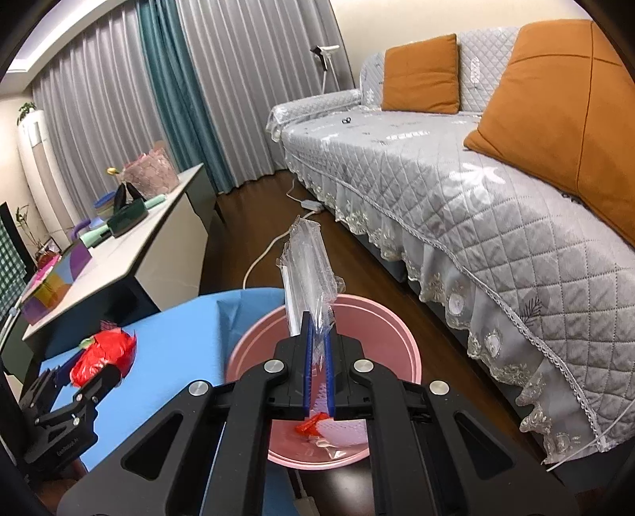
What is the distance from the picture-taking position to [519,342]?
9.16 inches

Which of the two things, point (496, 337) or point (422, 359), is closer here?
point (496, 337)

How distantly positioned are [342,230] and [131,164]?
934 mm

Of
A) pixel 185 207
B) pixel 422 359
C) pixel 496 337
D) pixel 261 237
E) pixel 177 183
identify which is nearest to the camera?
pixel 496 337

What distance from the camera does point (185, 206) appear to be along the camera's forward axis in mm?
747

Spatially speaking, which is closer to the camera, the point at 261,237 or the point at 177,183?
the point at 177,183

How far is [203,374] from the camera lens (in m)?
0.258

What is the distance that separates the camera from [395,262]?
0.622m

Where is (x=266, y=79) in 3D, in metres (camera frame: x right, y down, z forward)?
(-0.436, -1.557, 1.643)

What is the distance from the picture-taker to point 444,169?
31.9cm

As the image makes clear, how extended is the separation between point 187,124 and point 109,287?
1902 millimetres

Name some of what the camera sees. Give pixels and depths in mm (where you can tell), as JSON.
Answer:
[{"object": "pink bin", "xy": [254, 349], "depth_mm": 341}, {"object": "clear plastic wrapper", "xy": [312, 270]}]

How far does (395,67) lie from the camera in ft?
2.988

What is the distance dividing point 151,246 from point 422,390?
0.545 m

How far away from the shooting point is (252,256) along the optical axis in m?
1.056

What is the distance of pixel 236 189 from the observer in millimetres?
2060

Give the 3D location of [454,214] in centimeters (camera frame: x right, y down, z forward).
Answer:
(19.8, -6.7, 31.0)

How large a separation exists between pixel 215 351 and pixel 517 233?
15.96 inches
